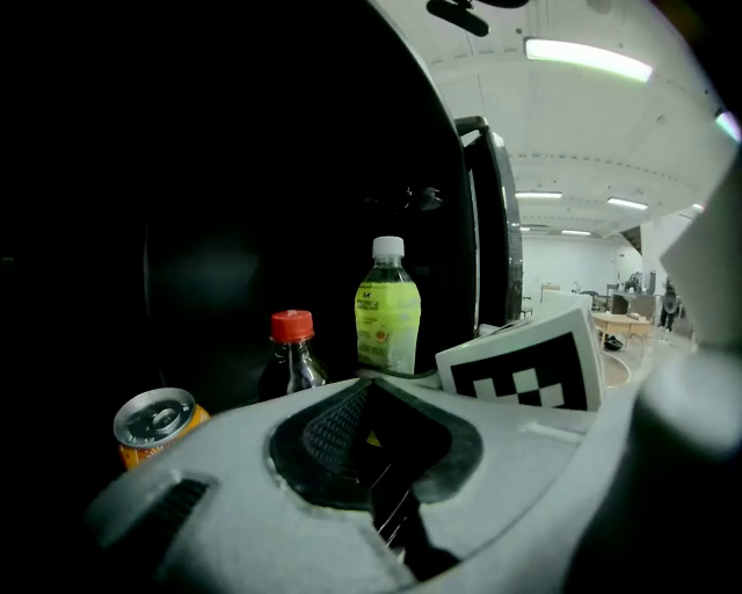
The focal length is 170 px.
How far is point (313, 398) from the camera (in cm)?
7.9
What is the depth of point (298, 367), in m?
0.11
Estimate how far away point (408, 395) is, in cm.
8.2
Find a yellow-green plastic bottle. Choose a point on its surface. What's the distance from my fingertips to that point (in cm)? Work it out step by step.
Where the fingertips would meet: at (383, 374), depth ~ 11.0 cm
Yellow-green plastic bottle: at (387, 297), depth ~ 13.4 cm
Forward = object depth - fingertip depth = 13.4 - 11.0 = 2.4 cm
Right of the fingertips ~ 0.5 cm
Down from the fingertips ~ -5.1 cm
Distance = sqrt(forward**2 + right**2 + down**2) = sqrt(2.4**2 + 0.5**2 + (-5.1)**2) = 5.7 cm
